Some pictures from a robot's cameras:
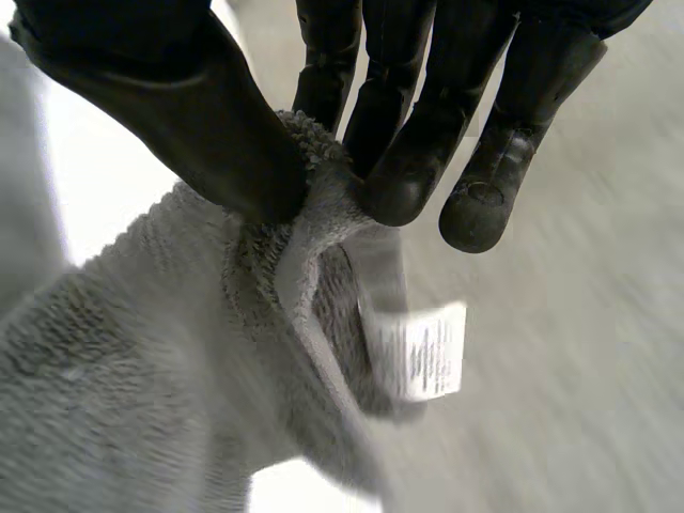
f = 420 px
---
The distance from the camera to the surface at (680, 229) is 48.9 cm.
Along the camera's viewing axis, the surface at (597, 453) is 49.1 cm out.
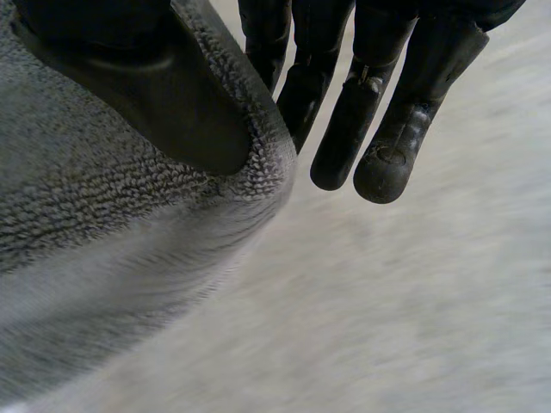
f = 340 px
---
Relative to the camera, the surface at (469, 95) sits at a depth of 53.9 cm.
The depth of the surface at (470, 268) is 53.4 cm.
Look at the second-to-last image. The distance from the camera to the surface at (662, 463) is 46.7 cm.
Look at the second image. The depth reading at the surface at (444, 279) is 53.3 cm.
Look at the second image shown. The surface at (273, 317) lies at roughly 51.6 cm from the camera.
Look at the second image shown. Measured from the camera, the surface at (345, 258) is 52.9 cm away.
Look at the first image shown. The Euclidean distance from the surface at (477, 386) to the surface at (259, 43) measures 70.2 cm.
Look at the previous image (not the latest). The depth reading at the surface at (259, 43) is 79.0 cm.
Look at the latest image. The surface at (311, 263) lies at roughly 52.6 cm from the camera.
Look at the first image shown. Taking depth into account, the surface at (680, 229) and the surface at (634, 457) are 27.0 cm apart.
